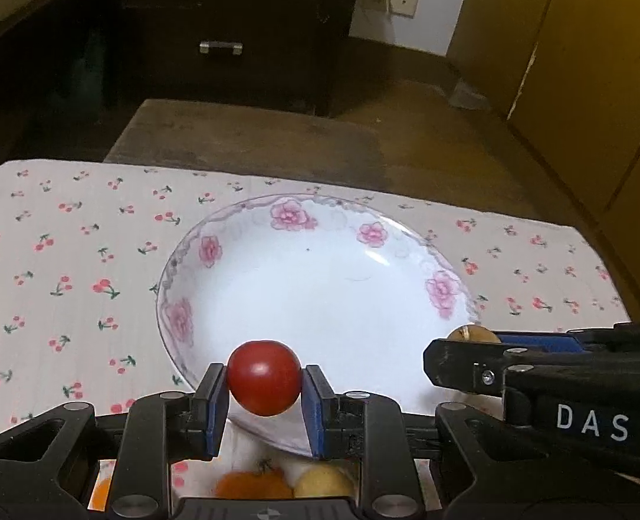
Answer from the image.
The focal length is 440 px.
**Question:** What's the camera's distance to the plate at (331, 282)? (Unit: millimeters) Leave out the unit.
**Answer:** 294

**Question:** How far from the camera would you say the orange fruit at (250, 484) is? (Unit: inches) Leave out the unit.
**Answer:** 7

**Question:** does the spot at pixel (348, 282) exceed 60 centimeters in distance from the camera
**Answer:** no

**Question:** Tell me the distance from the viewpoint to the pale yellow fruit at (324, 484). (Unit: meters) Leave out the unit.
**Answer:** 0.18

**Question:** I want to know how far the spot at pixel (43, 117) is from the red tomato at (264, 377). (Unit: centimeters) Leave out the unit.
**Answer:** 70

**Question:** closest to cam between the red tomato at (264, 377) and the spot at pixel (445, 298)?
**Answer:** red tomato at (264, 377)

